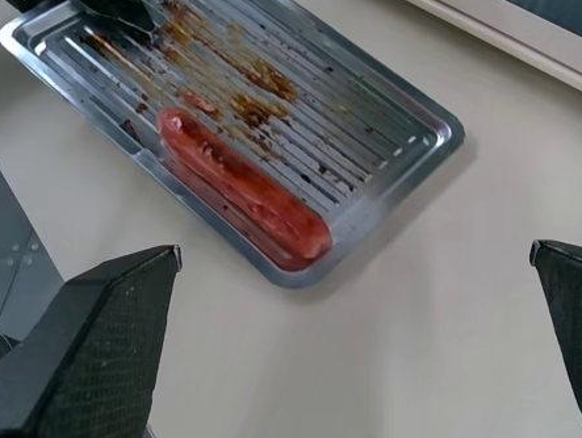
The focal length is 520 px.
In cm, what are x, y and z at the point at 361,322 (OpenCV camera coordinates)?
(3.1, 4.5, 22.3)

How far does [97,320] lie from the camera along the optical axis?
0.071 metres

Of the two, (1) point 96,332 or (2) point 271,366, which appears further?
(2) point 271,366

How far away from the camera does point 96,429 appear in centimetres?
6.8

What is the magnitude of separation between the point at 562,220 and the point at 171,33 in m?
0.261

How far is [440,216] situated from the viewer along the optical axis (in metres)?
0.253

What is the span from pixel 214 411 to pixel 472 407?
101 millimetres

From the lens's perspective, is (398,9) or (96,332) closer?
(96,332)

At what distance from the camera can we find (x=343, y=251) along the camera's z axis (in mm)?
245

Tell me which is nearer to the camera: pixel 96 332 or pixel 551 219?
pixel 96 332

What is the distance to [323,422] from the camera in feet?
0.656

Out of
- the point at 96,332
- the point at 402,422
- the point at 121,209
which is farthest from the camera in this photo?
the point at 121,209

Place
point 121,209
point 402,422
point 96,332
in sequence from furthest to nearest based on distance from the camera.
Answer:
point 121,209
point 402,422
point 96,332

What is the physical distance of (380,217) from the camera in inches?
10.10

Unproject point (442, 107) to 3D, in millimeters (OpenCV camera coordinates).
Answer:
(88, -65, 294)

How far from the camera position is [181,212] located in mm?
270

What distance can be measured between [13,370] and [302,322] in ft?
0.554

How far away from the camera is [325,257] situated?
0.244m

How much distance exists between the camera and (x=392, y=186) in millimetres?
268

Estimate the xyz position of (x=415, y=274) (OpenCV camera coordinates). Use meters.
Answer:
(0.057, 0.025, 0.234)

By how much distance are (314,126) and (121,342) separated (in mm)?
235

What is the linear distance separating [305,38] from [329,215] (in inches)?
5.48

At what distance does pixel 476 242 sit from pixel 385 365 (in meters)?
0.076
